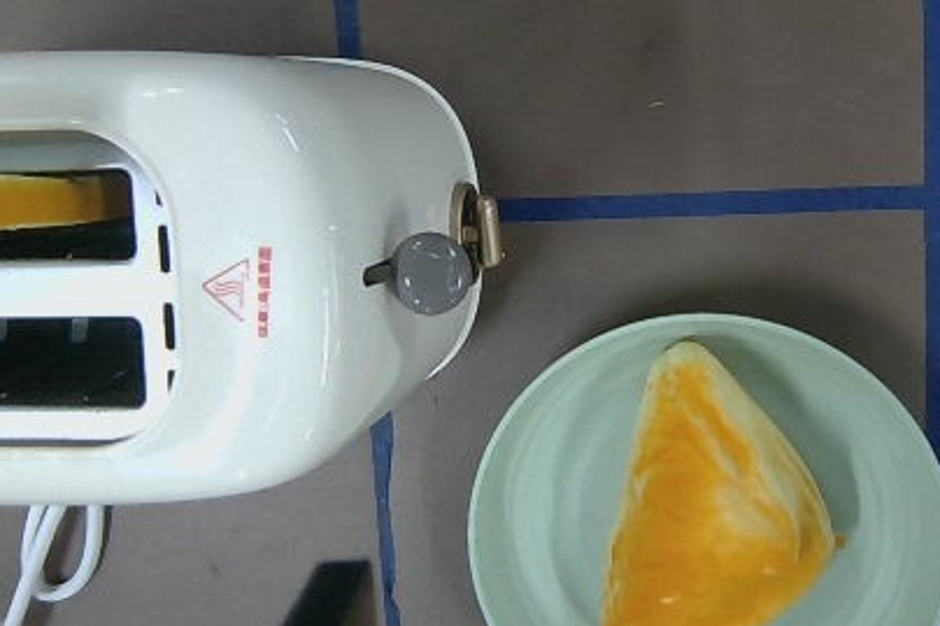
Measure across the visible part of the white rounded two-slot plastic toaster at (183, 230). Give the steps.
Physical span ≈ 12.4 cm
Edge pixels: (183, 54), (183, 496)
Span in the image = 496 − 54 = 442 px
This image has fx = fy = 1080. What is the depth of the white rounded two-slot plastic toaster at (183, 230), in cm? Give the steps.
Distance from the camera = focal length × physical span / span in the image = 1080 × 12.4 / 442 = 30.3 cm
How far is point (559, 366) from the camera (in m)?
0.434
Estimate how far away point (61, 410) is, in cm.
30.8
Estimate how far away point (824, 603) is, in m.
0.460
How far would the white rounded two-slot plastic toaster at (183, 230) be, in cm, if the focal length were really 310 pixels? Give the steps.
Distance from the camera = focal length × physical span / span in the image = 310 × 12.4 / 442 = 8.7 cm
